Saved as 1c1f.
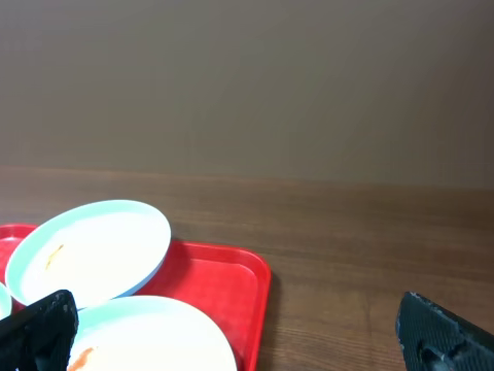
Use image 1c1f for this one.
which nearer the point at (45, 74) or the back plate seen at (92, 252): back plate seen at (92, 252)
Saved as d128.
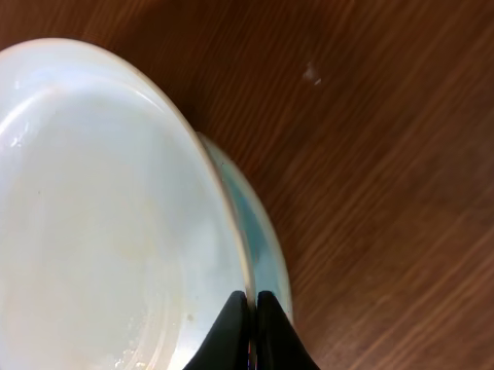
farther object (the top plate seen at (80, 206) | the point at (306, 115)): point at (306, 115)
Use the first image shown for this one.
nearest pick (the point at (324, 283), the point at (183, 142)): point at (324, 283)
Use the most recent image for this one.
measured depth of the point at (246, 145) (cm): 15.4
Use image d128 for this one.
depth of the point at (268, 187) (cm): 15.1
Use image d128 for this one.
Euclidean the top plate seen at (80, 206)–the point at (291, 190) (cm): 8.4
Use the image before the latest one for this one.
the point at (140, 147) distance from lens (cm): 64.8
